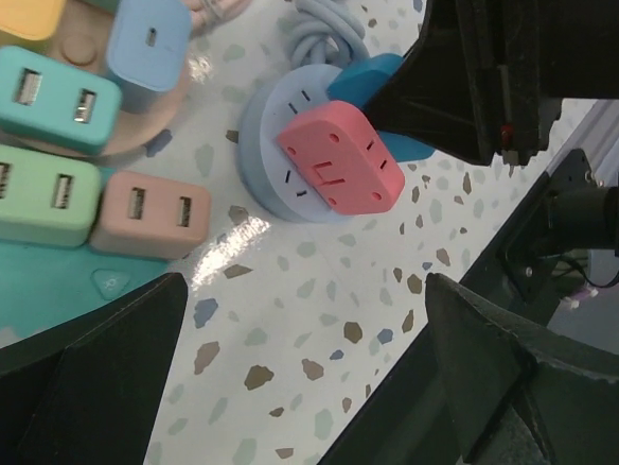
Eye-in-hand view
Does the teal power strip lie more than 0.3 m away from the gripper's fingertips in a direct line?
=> nope
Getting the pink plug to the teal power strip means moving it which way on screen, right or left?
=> left
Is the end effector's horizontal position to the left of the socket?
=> nope
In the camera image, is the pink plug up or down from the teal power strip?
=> up
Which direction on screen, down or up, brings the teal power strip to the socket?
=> up
